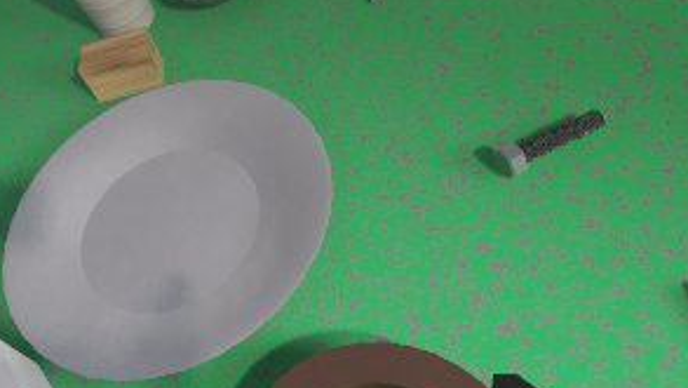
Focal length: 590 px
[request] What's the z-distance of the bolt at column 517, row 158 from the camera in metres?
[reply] 0.32 m
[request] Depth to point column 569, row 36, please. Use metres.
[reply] 0.38 m
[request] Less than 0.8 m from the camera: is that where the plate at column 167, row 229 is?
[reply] Yes
